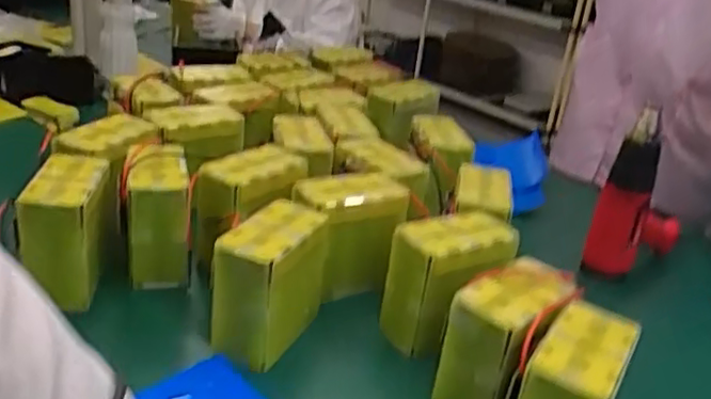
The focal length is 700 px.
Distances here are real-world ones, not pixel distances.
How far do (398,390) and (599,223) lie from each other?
1.470 feet

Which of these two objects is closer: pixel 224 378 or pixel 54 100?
pixel 224 378

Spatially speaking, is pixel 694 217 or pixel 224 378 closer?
pixel 224 378

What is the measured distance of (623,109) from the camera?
1.570 meters

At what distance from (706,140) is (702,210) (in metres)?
0.165

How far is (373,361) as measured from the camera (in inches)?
33.73

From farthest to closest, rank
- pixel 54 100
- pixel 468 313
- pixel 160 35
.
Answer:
1. pixel 160 35
2. pixel 54 100
3. pixel 468 313

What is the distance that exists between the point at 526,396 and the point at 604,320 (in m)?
0.132

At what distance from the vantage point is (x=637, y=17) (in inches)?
59.63

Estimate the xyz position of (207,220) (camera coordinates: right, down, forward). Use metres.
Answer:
(-0.196, 0.028, 0.926)

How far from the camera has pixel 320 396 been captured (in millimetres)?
818

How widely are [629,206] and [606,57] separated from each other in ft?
2.082

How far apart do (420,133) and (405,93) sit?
20.6cm

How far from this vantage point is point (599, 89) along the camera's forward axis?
1563mm

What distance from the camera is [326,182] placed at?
0.912 m

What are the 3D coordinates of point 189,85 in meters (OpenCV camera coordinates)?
(-0.289, -0.198, 1.217)

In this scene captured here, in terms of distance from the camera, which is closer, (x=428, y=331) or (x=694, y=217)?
(x=428, y=331)

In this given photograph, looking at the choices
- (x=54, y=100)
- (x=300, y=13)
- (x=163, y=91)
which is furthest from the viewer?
(x=300, y=13)

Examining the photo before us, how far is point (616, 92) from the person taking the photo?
5.094ft

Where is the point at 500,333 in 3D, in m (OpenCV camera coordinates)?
(0.138, 0.128, 0.665)

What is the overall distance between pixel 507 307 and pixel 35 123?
99.3cm

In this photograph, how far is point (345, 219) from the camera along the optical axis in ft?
2.863

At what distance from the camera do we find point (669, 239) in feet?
3.825
